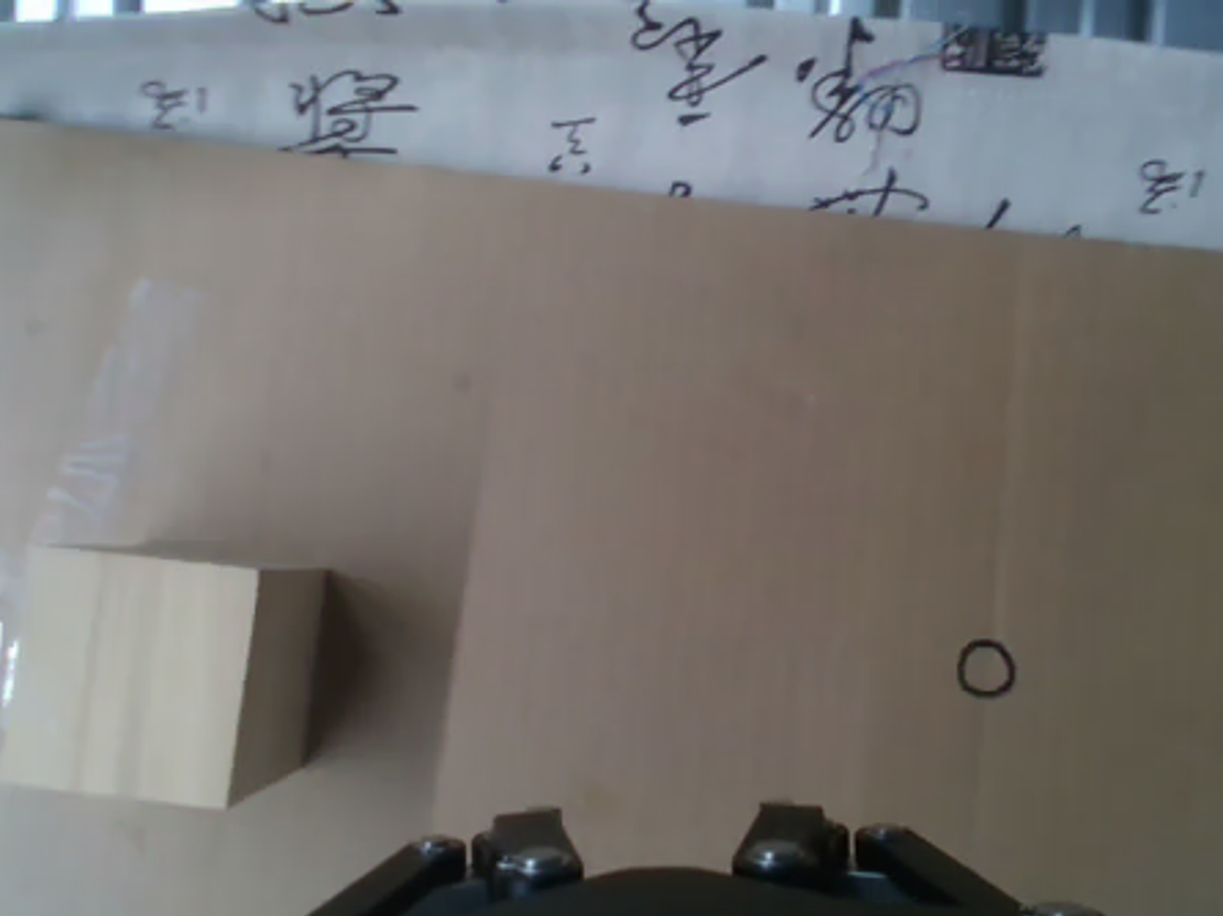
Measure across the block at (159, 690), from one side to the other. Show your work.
Real size ≈ 6.0 cm
Edge pixels: (147, 798), (175, 561)
Size in pixels = sqrt((175 - 147)^2 + (798 - 561)^2) = 239 px
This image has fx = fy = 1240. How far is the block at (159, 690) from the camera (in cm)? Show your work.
Distance from the camera = focal length * real size / size in pixels = 1240 * 6.0 / 239 = 31.1 cm
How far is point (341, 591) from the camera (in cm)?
37.5
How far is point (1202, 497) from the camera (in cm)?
35.8
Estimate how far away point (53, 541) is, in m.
0.384
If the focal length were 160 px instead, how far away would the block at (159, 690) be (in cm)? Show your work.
Distance from the camera = focal length * real size / size in pixels = 160 * 6.0 / 239 = 4.0 cm
